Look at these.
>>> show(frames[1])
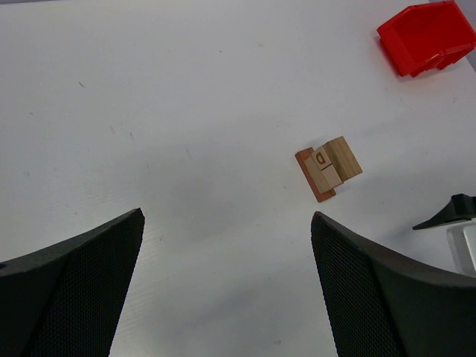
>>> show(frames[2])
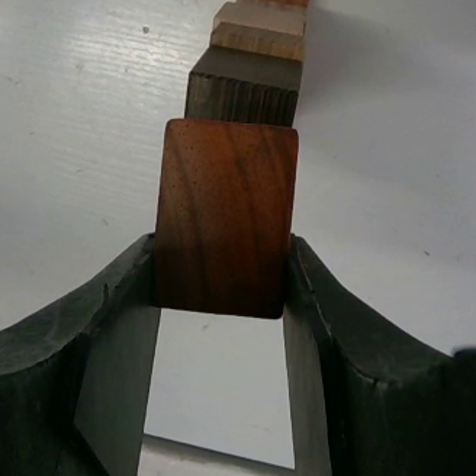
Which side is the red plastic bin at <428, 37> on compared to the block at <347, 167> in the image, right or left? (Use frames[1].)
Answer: right
